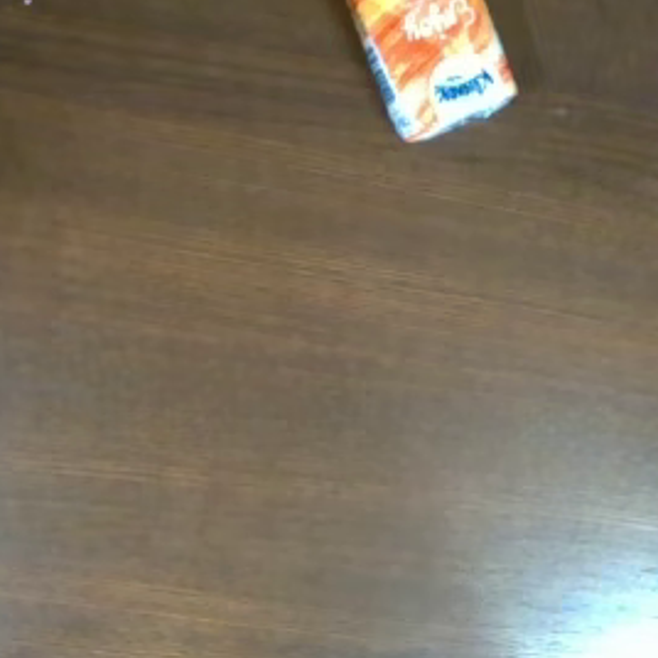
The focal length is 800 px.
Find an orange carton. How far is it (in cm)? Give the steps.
Pixel: (418, 6)
Opposite edges: (368, 61), (488, 16)
Apparent size = sqrt((488 - 368)**2 + (61 - 16)**2) = 128 px
Actual size ~ 5.5 cm
Distance = focal length * actual size / apparent size = 800 * 5.5 / 128 = 34.4 cm
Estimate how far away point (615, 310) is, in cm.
40.1
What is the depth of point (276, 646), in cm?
39.6
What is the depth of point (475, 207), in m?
0.383
